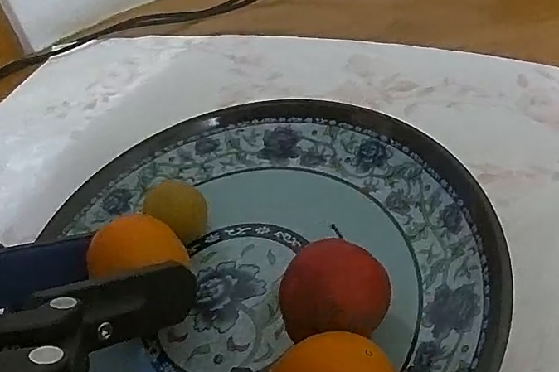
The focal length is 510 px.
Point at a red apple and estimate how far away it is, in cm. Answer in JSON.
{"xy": [334, 285], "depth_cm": 13.5}
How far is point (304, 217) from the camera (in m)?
0.19
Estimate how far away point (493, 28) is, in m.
0.27
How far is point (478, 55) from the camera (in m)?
0.25
